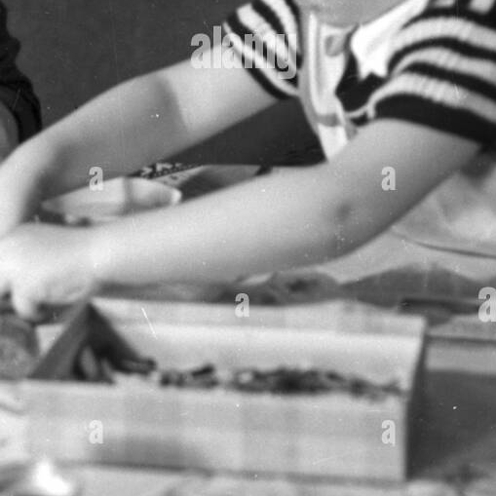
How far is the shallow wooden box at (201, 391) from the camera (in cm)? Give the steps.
Edges: (31, 383), (411, 406)
Real size: about 17.7 cm
Size in the image = sqrt((411 - 31)^2 + (406 - 383)^2) = 381 px
Focal length: about 1250 px
Distance from the camera = focal length * real size / size in the image = 1250 * 17.7 / 381 = 58.1 cm
